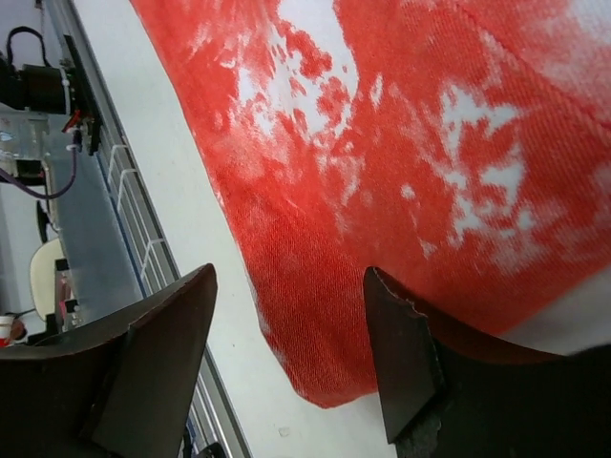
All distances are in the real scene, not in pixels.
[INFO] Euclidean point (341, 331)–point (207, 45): 16.7 cm
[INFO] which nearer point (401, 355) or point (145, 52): Point (401, 355)
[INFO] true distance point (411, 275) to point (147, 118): 30.7 cm
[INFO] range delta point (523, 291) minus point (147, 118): -24.0 cm
